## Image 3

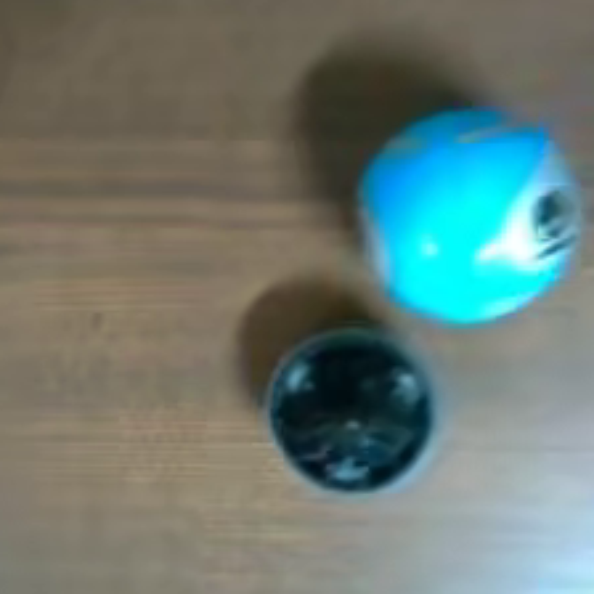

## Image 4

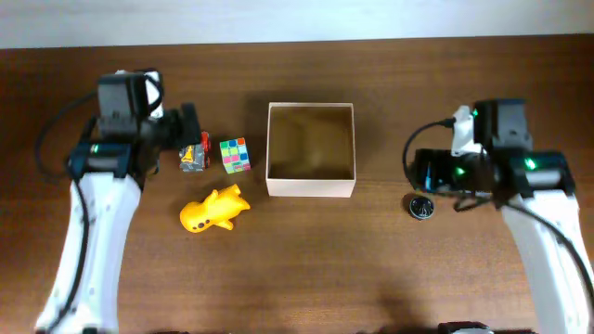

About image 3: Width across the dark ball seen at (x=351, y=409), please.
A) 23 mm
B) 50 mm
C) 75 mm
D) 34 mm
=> B) 50 mm
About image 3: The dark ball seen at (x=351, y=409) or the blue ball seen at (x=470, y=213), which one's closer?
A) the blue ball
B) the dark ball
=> A) the blue ball
